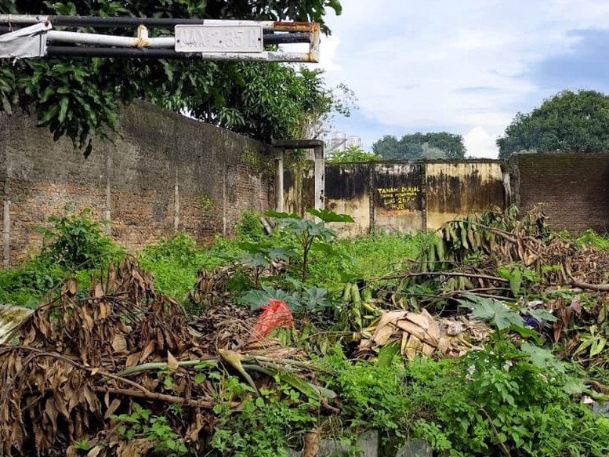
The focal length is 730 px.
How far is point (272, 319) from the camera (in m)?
4.42
